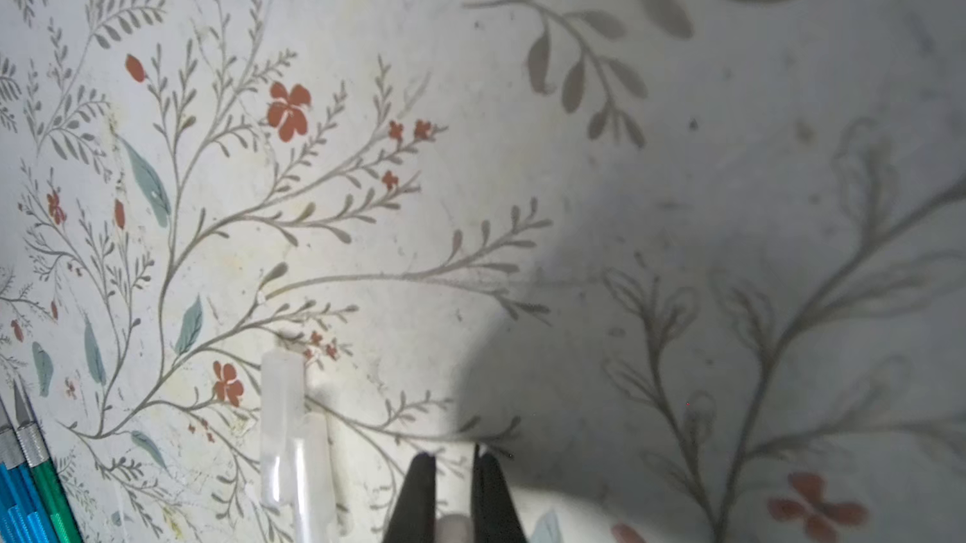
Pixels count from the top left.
tool tip to the green knife near (32, 442)	28.6 cm
